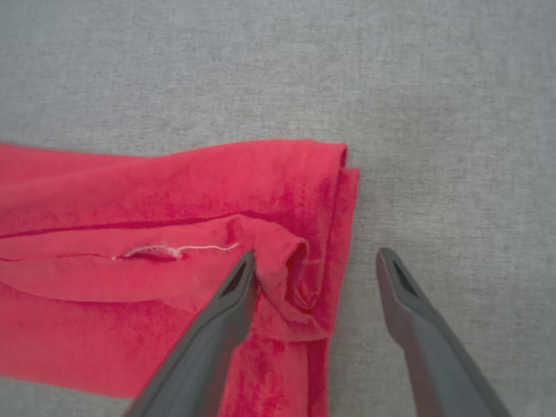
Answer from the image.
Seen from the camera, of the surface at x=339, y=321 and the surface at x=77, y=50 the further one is the surface at x=77, y=50.
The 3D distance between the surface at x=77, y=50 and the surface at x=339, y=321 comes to 0.21 m.
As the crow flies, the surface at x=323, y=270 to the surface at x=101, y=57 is 0.17 m.
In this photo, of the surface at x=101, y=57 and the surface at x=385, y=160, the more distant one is the surface at x=101, y=57.
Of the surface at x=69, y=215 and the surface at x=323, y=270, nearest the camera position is the surface at x=323, y=270.
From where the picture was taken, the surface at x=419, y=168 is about 0.12 m away.
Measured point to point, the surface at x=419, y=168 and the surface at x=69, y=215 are 0.16 m apart.
